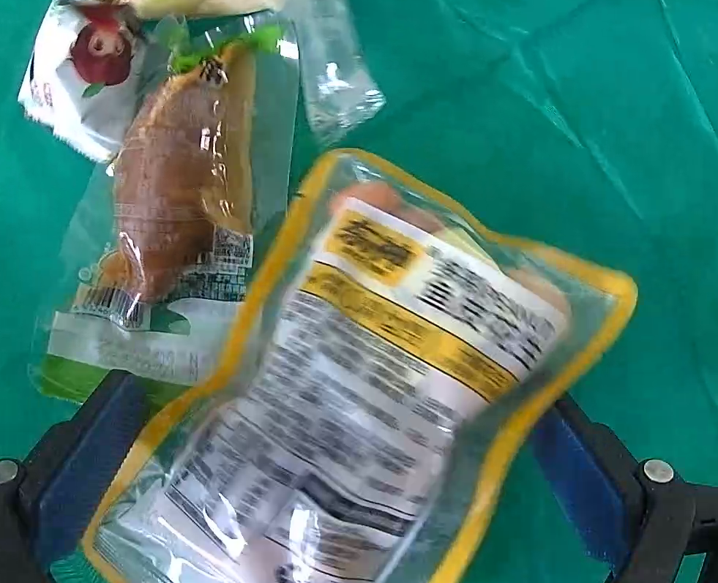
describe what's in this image A two-jawed gripper is around a clear pouch with a printed label, with a few other packaged items lying behind it.
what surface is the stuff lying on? It's lying on a creased green sheet or cloth.
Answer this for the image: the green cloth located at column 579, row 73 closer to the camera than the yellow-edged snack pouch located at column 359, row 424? no
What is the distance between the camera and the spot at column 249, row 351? 101 millimetres
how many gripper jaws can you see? Two jaws
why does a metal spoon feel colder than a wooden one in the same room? Metal conducts heat away from your hand faster than wood does.
